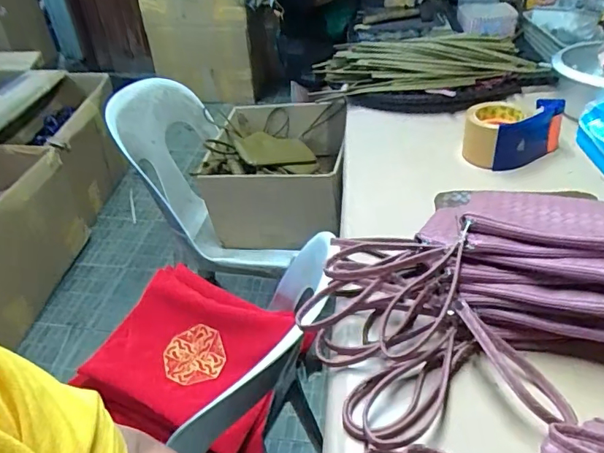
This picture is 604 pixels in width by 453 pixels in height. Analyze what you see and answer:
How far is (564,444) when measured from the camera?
0.35 metres

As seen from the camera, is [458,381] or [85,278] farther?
[85,278]

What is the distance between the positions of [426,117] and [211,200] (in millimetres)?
577

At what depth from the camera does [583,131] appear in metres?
0.83

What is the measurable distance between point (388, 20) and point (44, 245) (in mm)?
1381

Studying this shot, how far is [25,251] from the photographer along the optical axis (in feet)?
5.50

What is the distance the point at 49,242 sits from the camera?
1.71 meters

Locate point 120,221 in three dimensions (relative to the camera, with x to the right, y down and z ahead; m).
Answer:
(-0.770, -0.020, 2.018)

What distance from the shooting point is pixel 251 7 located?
2.54 meters

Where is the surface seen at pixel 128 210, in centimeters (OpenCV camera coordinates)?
(-76.1, -7.2, 209.6)

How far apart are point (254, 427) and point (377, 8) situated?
1.34 m

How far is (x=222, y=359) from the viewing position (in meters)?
0.83

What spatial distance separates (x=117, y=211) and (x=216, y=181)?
111.6 centimetres

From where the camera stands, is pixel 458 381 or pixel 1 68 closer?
pixel 458 381

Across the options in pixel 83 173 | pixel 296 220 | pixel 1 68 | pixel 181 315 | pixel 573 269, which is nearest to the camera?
pixel 573 269

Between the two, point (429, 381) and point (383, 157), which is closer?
point (429, 381)

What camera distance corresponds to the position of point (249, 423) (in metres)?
0.75

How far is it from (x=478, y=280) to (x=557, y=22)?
1.04m

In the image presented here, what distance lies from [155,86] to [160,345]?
0.74 meters

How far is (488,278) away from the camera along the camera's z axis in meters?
0.51

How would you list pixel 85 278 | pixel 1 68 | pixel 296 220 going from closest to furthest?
pixel 296 220 → pixel 85 278 → pixel 1 68

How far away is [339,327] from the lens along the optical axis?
0.55m

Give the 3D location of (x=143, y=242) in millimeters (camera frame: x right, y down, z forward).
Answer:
(-634, 66, 1907)
